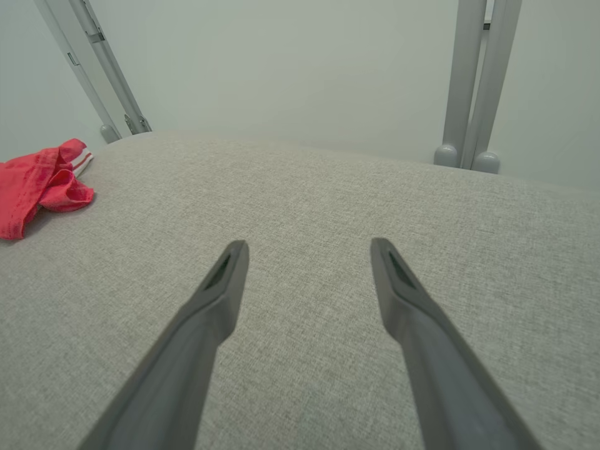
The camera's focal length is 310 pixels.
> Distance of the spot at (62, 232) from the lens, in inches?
Approximately 12 in.
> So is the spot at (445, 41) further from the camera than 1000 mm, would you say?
No.
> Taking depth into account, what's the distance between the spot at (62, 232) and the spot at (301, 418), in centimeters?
29 cm or so.
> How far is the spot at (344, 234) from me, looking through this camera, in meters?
The spot at (344, 234) sits about 0.23 m away.
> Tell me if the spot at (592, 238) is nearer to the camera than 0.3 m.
Yes.
